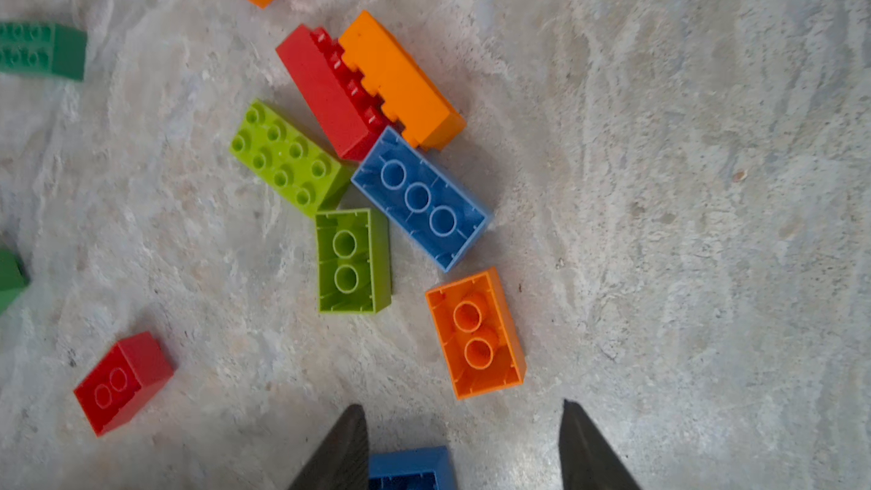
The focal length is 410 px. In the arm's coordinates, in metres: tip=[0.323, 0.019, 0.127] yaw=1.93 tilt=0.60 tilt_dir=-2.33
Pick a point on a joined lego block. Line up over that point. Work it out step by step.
Joined lego block: pixel (469, 306)
Spot straight below the gripper: (526, 313)
Gap right in the picture: about -0.024 m
Gap up in the picture: about 0.005 m
Picture right, in the arm's axes = (cos(yaw), sin(yaw)) = (cos(1.93), sin(1.93)) = (-0.352, 0.936)
Picture up, in the arm's axes = (-sin(yaw), cos(yaw)) = (-0.936, -0.352)
Move = gap right * picture right + gap up * picture up = -0.024 * (-0.352, 0.936) + 0.005 * (-0.936, -0.352) = (0.004, -0.024) m
Target = tip + move = (0.323, 0.019) + (0.004, -0.024) = (0.327, -0.005) m
Distance to move = sqrt(0.004^2 + (-0.024)^2) = 0.024 m
Lined up before moving (within 0.02 m)? 0.024 >= 0.02, so no
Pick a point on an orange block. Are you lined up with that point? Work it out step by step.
Orange block: pixel (395, 78)
Spot straight below the gripper: (526, 313)
Gap right in the picture: about -0.054 m
Gap up in the picture: about 0.103 m
Picture right, in the arm's axes = (cos(yaw), sin(yaw)) = (cos(1.93), sin(1.93)) = (-0.352, 0.936)
Picture up, in the arm's axes = (-sin(yaw), cos(yaw)) = (-0.936, -0.352)
Move = gap right * picture right + gap up * picture up = -0.054 * (-0.352, 0.936) + 0.103 * (-0.936, -0.352) = (-0.077, -0.087) m
Target = tip + move = (0.323, 0.019) + (-0.077, -0.087) = (0.246, -0.068) m
Distance to move = sqrt((-0.077)^2 + (-0.087)^2) = 0.116 m
Lined up (within 0.02 m)? 0.116 >= 0.02, so no
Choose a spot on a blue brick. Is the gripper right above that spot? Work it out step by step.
Blue brick: pixel (411, 191)
Spot straight below the gripper: (526, 313)
Gap right in the picture: about -0.050 m
Gap up in the picture: about 0.055 m
Picture right, in the arm's axes = (cos(yaw), sin(yaw)) = (cos(1.93), sin(1.93)) = (-0.352, 0.936)
Picture up, in the arm's axes = (-sin(yaw), cos(yaw)) = (-0.936, -0.352)
Move = gap right * picture right + gap up * picture up = -0.050 * (-0.352, 0.936) + 0.055 * (-0.936, -0.352) = (-0.034, -0.066) m
Target = tip + move = (0.323, 0.019) + (-0.034, -0.066) = (0.289, -0.047) m
Distance to move = sqrt((-0.034)^2 + (-0.066)^2) = 0.074 m
Lined up (within 0.02 m)? 0.074 >= 0.02, so no
